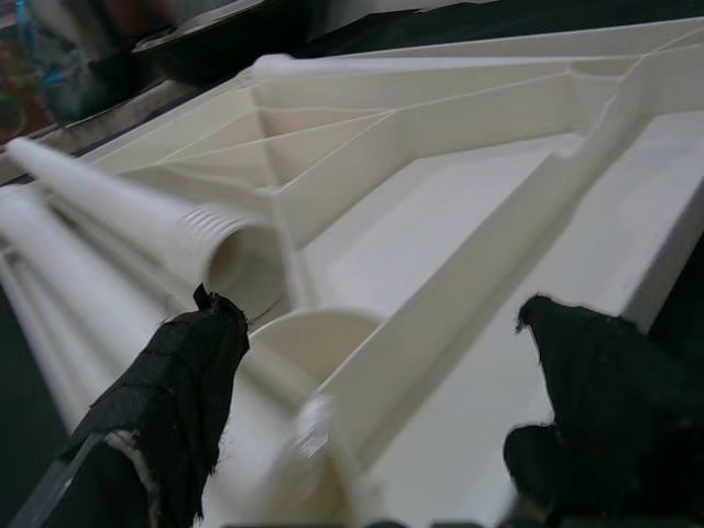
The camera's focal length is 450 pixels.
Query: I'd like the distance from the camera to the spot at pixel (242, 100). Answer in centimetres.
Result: 41.3 centimeters.
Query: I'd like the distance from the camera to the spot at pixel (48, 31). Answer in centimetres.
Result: 78.8 centimeters.
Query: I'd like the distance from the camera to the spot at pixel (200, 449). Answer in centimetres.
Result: 7.5 centimeters.
